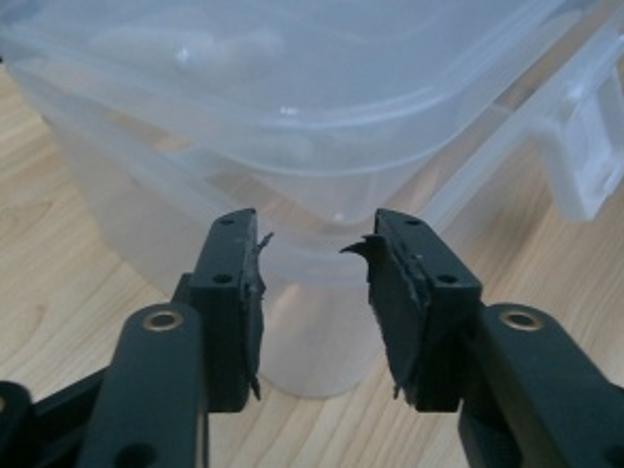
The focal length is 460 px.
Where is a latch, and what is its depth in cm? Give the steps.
Position in the image: (593, 149)
Endpoints: (581, 71), (591, 218)
Size in pixels = √((591 - 581)² + (218 - 71)²) = 147 px
Actual size ≈ 6.4 cm
Depth = focal length × actual size / size in pixels = 460 × 6.4 / 147 = 20.0 cm
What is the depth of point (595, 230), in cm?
26.0
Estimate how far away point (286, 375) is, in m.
0.190
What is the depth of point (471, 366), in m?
0.080
